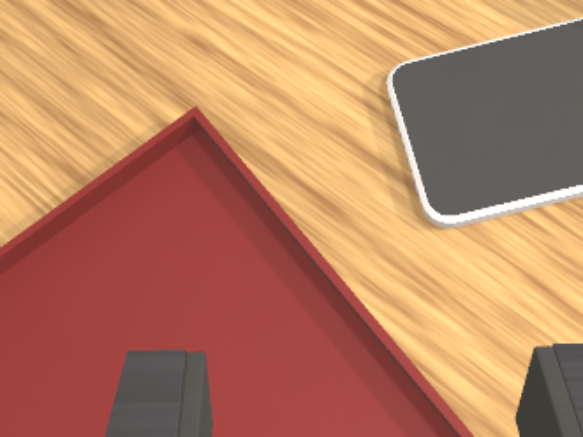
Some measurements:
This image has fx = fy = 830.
Robot self-check: advance 70 millimeters in gripper direction; still short of the spot at pixel (238, 203)?
Answer:
yes
What advance is still needed to bring the fingertips level with the spot at pixel (217, 291) in millimeters? Tell me briefly.
Answer:
139 millimeters or so.
You're trying to reach the spot at pixel (217, 291). Move left or right? Answer in a sentence.
Answer:
The answer is left.
Looking at the image, how far left or right of the fingertips is the spot at pixel (238, 203) in millimeters? Tell me briefly.
Answer:
Close to 27 millimeters left.
